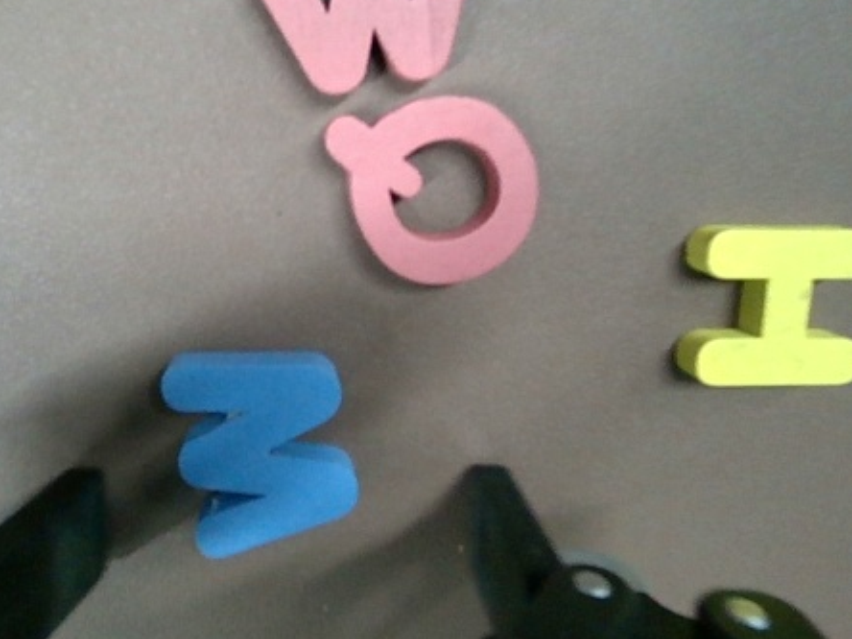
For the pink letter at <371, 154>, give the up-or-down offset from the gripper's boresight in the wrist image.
0.077 metres up.

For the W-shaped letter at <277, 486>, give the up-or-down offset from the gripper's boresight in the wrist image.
0.017 metres up.

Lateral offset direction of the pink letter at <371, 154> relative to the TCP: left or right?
Right.

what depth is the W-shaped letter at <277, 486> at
0.136 metres.

